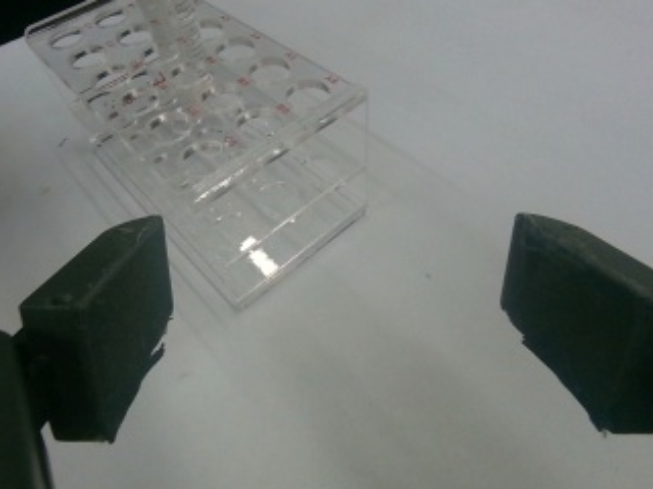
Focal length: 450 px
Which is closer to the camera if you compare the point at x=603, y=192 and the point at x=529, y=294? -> the point at x=529, y=294
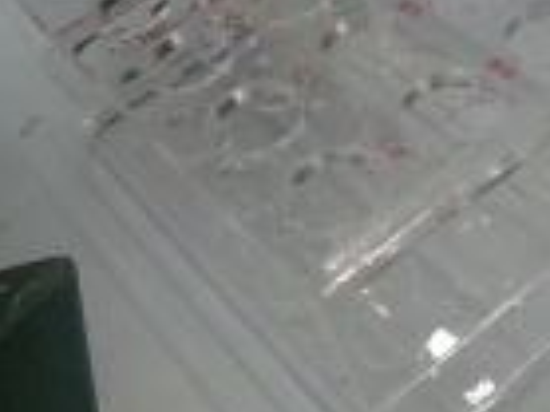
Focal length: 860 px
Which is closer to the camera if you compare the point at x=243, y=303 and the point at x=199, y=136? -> the point at x=199, y=136
